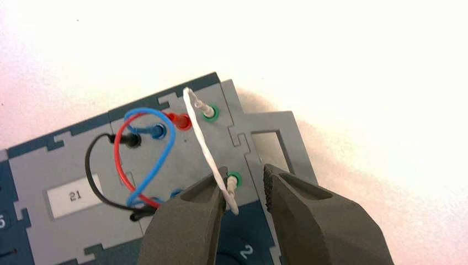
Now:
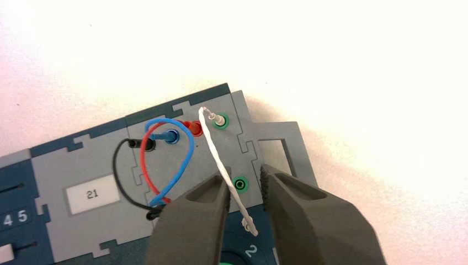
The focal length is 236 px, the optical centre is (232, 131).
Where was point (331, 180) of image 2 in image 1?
[333, 180]
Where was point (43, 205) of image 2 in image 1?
[23, 209]
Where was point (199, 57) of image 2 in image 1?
[190, 51]
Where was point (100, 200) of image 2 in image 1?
[83, 202]
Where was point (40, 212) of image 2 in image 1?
[19, 217]
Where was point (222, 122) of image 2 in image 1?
[211, 113]
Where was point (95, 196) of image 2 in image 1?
[78, 198]
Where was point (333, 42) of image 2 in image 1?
[330, 32]
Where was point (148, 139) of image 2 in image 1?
[131, 134]
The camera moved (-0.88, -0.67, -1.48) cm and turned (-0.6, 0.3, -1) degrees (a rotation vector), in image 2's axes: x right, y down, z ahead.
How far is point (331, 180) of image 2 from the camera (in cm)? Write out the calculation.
Match in image 1: (333, 180)
Lens distortion: small
Corrected for the turn = (333, 180) rotated by (0.6, -0.3, 1) degrees = (330, 179)
Parallax in x = 330 - 331 = -1 px, too small to triangulate
Depth ≈ 28.1 cm
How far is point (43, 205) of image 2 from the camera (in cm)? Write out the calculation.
Match in image 1: (23, 209)
Lens distortion: small
Corrected for the turn = (23, 209) rotated by (0.6, -0.3, 1) degrees = (20, 203)
Parallax in x = 20 - 43 = -23 px
Pixels from centre = 20 - 232 = -212 px
Depth = (focal length · move right - pixels from centre · move ahead) / parallax = (236 · (-0.88) - (-212) · (-1.48)) / (-23) = (-207.68 - 313.76) / (-23) = -521.44 / (-23) = 22.7 cm
